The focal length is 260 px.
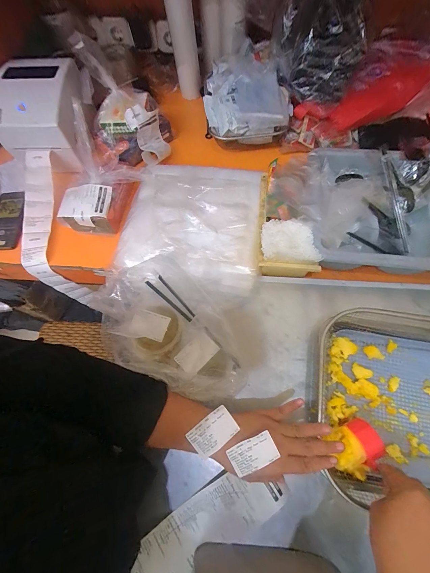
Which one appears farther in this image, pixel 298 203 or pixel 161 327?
pixel 298 203

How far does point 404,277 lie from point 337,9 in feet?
1.781

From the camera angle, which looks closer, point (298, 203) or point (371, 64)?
point (298, 203)

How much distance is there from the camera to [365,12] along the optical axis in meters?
0.519

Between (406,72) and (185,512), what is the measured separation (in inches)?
41.99

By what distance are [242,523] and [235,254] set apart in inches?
17.22

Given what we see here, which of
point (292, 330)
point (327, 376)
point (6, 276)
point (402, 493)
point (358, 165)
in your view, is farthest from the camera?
point (6, 276)

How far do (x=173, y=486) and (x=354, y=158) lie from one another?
724 mm

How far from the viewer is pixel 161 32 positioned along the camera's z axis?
0.733m

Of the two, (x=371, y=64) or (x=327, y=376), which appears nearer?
(x=327, y=376)

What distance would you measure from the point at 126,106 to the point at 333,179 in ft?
1.709

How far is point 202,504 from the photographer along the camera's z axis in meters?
0.391

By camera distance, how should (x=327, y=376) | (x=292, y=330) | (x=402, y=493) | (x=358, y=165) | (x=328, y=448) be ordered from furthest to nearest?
(x=358, y=165) → (x=292, y=330) → (x=327, y=376) → (x=328, y=448) → (x=402, y=493)

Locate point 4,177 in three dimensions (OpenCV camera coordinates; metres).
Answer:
(-0.576, -0.299, 0.699)

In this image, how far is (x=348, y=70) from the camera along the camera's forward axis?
1.869 ft

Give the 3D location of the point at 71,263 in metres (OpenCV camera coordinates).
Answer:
(-0.323, -0.053, 0.574)

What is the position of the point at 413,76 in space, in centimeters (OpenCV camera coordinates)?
(50.3, -53.1, 64.5)

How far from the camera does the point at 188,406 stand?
35.3 centimetres

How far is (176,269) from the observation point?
51.9cm

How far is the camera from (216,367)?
378mm

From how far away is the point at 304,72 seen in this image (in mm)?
569

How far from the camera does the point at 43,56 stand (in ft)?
1.989

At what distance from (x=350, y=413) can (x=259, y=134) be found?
0.632 m
